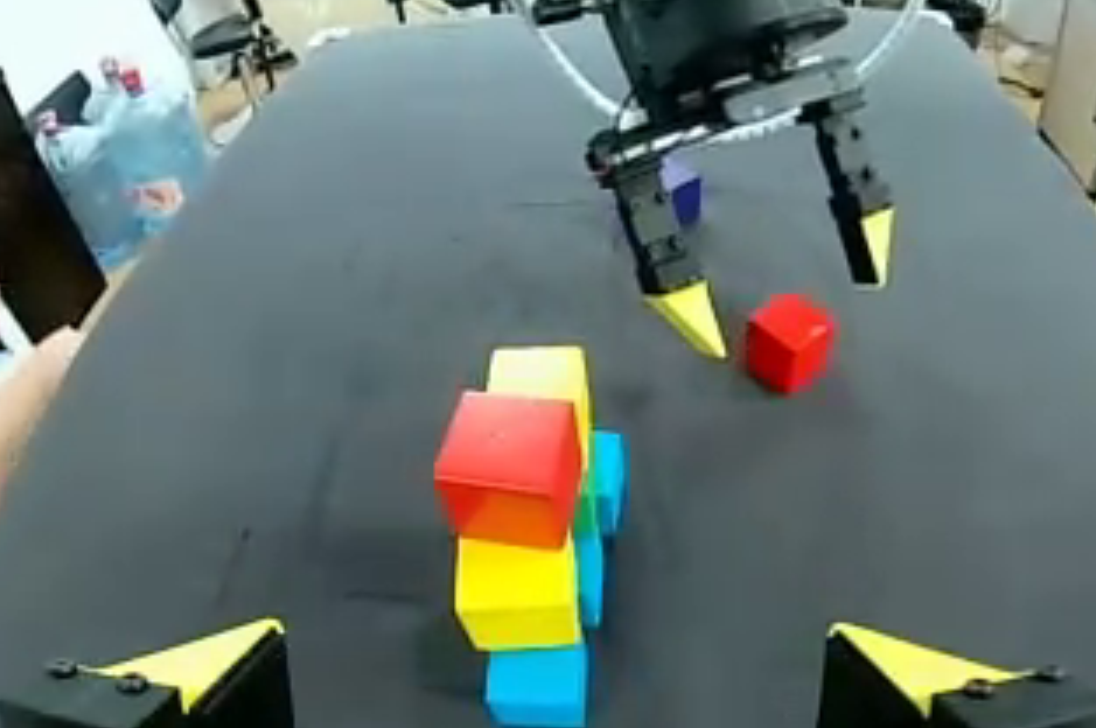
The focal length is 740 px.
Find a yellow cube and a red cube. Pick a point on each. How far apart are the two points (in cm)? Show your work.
Yellow cube: at (512, 593), depth ≈ 18.6 cm
Red cube: at (505, 474), depth ≈ 17.9 cm
Gap in the image plane ≈ 3.3 cm
Depth gap = 18.6 − 17.9 = 0.7 cm
Total distance = √(gap in the image plane² + depth gap²) = √(3.3² + 0.7²) = 3.4 cm
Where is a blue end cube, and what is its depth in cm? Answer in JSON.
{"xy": [537, 691], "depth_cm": 22.3}
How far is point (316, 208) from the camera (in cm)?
49.6
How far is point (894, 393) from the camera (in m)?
0.33
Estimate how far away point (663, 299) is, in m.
0.30
